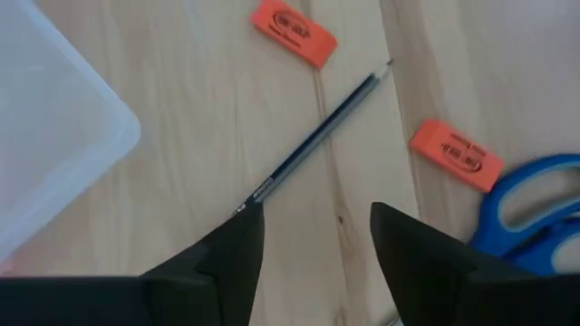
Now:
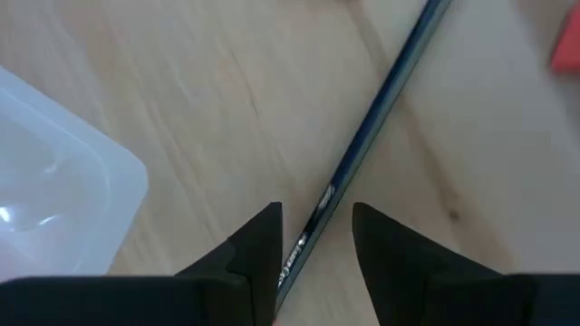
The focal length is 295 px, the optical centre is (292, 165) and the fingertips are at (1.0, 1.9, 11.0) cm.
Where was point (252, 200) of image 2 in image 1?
[214, 175]
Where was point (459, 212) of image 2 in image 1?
[344, 218]
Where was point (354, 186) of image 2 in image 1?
[286, 182]
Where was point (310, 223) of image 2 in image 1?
[250, 198]
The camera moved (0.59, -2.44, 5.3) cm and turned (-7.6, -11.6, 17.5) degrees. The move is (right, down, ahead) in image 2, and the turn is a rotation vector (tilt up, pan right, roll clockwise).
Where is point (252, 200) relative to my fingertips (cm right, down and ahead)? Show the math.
Same point in image 1: (214, 175)
Lens distortion: small
With the camera's turn undone = (214, 175) rotated by (7.6, 11.6, -17.5) degrees = (275, 150)
Parallax in y = 150 − 200 = -50 px
Pixels from centre = 150 − 165 = -15 px
Depth = (focal length × move down − pixels from centre × move ahead) / parallax = (295 × (-2.44) − (-15) × 5.3) / (-50) = (-719.8 − (-79.5)) / (-50) = -640.3 / (-50) = 12.8 cm
Right of the camera = (x − centre x) × depth / focal length = (252 − 292) × 12.8 / 295 = -1.7 cm
Down from the camera = (y − centre y) × depth / focal length = (200 − 165) × 12.8 / 295 = 1.5 cm
Offset = (right, down, depth) − fingertips = (-1.7, 1.5, 12.8) − (1.0, 1.9, 11.0) = (-2.7, -0.4, 1.8) cm
Between the fingers? no
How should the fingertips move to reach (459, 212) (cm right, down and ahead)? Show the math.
Same point in image 1: (344, 218)
Lens distortion: small
With the camera's turn undone = (344, 218) rotated by (7.6, 11.6, -17.5) degrees = (415, 153)
Parallax in y = 153 − 212 = -59 px
Pixels from centre = 153 − 165 = -12 px
Depth = (focal length × move down − pixels from centre × move ahead) / parallax = (295 × (-2.44) − (-12) × 5.3) / (-59) = (-719.8 − (-63.6)) / (-59) = -656.2 / (-59) = 11.1 cm
Right of the camera = (x − centre x) × depth / focal length = (459 − 292) × 11.1 / 295 = 6.3 cm
Down from the camera = (y − centre y) × depth / focal length = (212 − 165) × 11.1 / 295 = 1.8 cm
Offset = (right, down, depth) − fingertips = (6.3, 1.8, 11.1) − (1.0, 1.9, 11.0) = (5.3, -0.1, 0.1) cm
Between the fingers? no
